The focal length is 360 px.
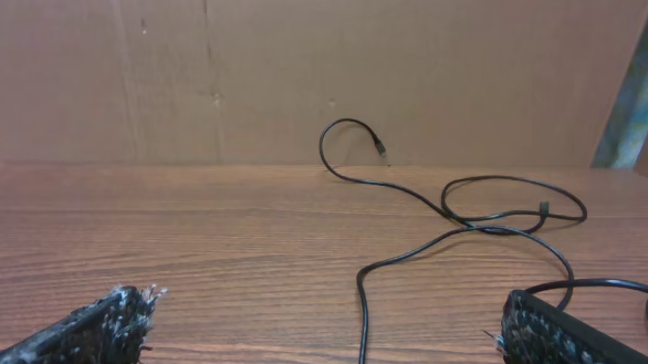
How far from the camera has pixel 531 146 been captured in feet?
2.04

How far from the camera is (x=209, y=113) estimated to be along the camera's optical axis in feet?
2.00

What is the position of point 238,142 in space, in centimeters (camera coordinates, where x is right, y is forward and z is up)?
(-15.0, 63.0, 7.0)

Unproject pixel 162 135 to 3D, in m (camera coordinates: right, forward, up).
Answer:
(-0.282, 0.626, 0.081)

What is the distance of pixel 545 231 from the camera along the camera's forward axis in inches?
17.89

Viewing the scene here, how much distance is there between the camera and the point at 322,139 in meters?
0.62

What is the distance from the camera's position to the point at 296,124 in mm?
614

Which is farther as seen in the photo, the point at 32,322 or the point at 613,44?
the point at 613,44

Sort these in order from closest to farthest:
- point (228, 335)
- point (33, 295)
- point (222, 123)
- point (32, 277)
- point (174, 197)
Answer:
point (228, 335) → point (33, 295) → point (32, 277) → point (174, 197) → point (222, 123)

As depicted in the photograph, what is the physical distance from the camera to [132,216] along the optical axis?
48.5cm

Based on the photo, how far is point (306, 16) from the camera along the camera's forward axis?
0.54 meters

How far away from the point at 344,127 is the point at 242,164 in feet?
0.63

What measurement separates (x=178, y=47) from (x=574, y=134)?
679 millimetres

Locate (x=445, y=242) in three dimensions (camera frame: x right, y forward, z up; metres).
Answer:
(0.147, 0.433, -0.074)

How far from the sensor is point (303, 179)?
586 millimetres

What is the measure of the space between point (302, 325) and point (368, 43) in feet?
1.39

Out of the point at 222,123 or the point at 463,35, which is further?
the point at 222,123

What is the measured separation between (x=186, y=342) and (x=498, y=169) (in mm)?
553

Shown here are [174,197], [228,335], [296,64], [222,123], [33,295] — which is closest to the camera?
[228,335]

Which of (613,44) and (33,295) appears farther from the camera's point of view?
(613,44)

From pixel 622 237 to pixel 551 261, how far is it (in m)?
0.13

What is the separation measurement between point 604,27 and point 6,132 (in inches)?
39.30

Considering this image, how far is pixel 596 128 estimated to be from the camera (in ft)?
1.99
